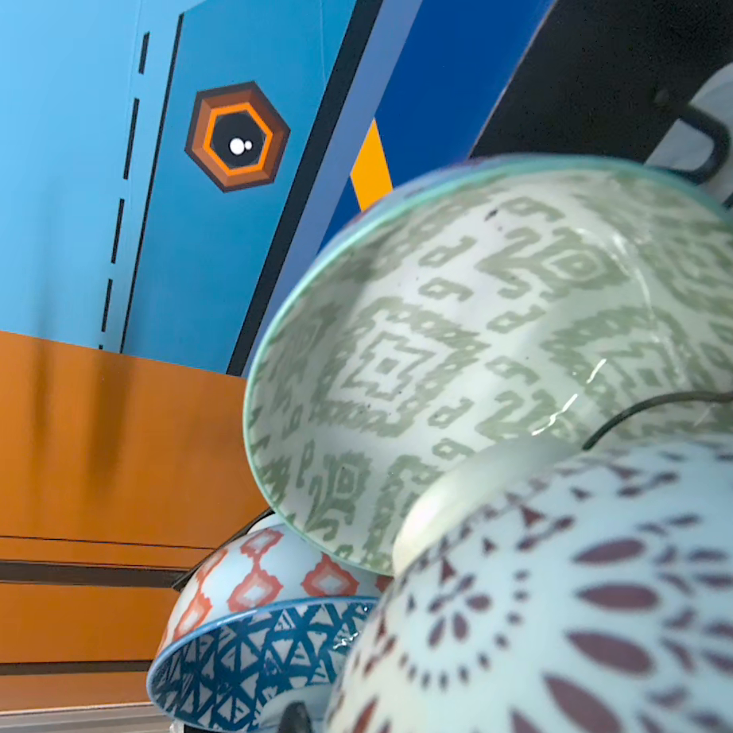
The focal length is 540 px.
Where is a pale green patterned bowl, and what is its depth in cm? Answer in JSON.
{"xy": [536, 291], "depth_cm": 12.0}
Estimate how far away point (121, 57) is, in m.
0.218
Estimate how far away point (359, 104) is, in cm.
24.6
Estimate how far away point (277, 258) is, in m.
0.294
